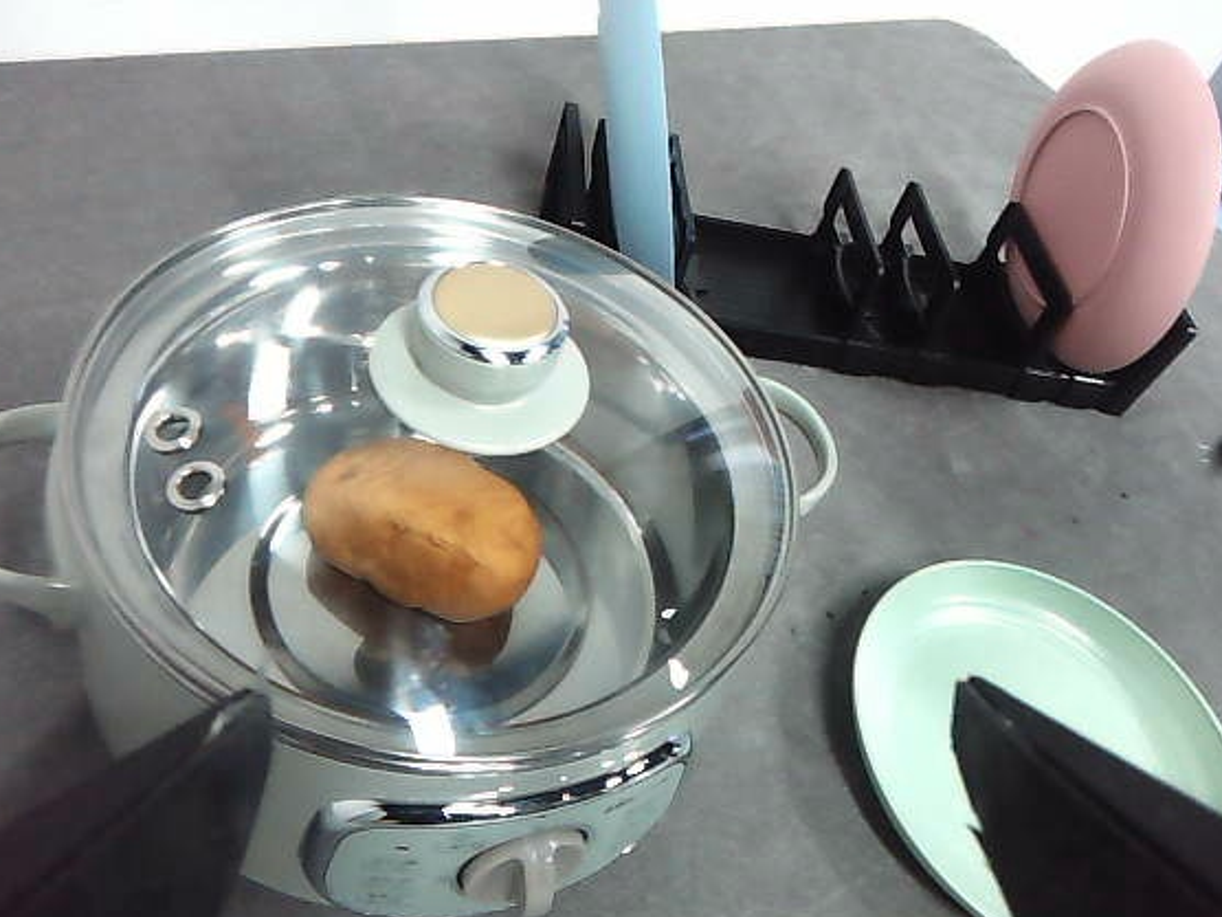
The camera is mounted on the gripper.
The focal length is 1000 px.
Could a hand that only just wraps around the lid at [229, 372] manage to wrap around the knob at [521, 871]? yes
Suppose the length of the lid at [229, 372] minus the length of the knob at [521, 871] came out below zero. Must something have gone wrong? yes
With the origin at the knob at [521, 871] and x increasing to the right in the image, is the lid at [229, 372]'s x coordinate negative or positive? negative
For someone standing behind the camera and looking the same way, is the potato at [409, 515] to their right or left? left
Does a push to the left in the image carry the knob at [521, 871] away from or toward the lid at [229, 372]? toward
